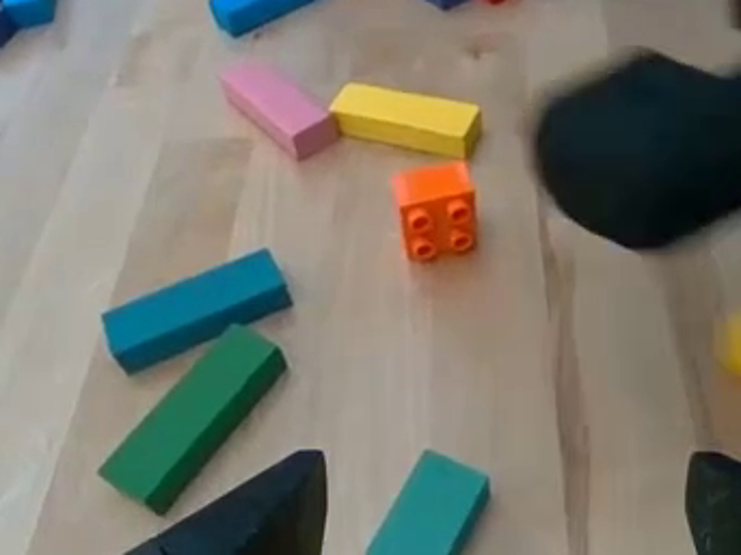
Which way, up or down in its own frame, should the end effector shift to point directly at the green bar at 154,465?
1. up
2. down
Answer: 2. down
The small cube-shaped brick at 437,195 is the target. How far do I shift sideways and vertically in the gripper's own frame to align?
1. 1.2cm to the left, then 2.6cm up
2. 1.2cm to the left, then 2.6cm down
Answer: 1. 1.2cm to the left, then 2.6cm up
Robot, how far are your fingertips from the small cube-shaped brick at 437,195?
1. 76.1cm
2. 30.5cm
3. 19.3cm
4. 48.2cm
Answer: 3. 19.3cm
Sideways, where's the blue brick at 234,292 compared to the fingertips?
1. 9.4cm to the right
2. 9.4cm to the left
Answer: 2. 9.4cm to the left
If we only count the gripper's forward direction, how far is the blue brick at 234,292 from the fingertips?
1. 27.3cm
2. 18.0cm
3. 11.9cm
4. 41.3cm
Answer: 2. 18.0cm
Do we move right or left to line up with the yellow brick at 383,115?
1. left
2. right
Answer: 1. left
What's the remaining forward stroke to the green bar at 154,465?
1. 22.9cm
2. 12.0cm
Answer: 2. 12.0cm
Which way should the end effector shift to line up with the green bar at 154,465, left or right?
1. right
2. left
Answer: 2. left
